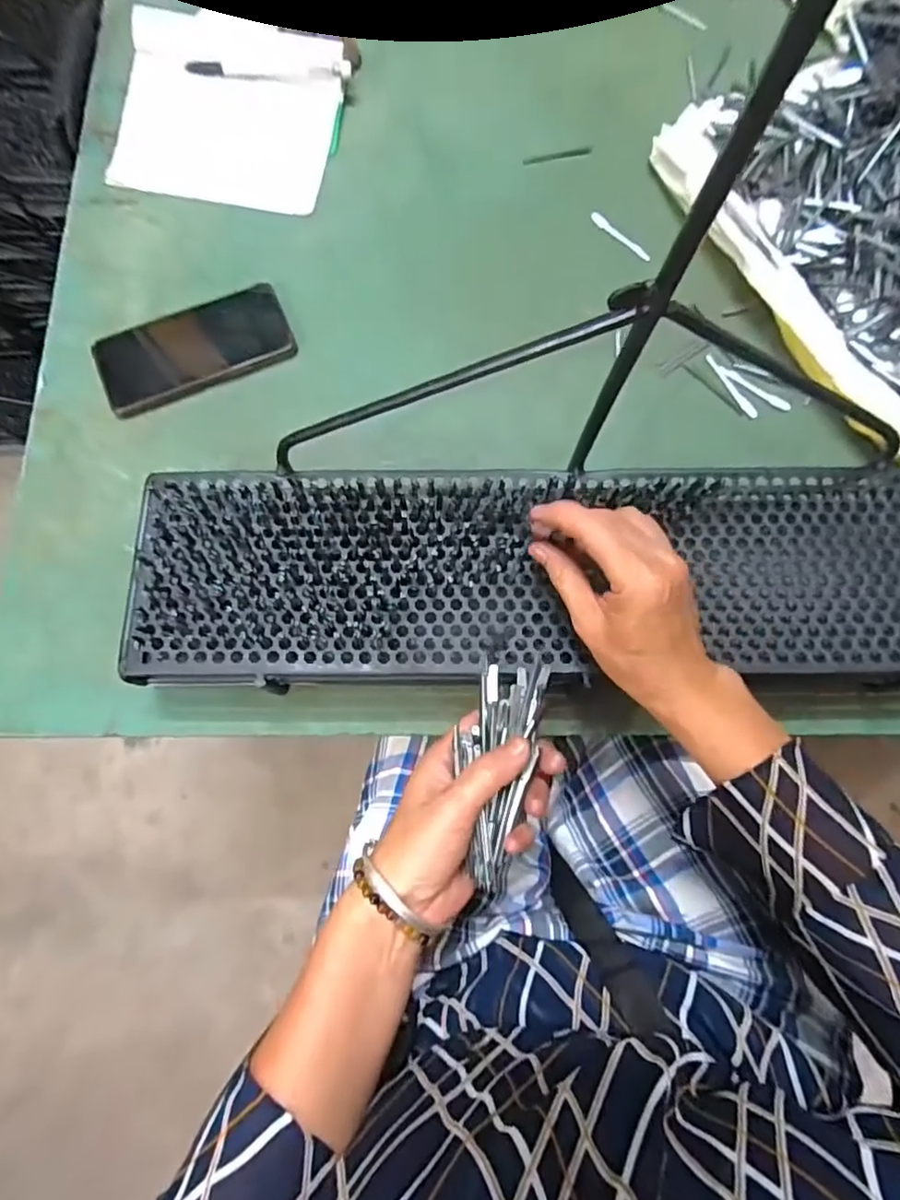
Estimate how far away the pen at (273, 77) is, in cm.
55.9
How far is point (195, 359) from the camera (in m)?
0.491
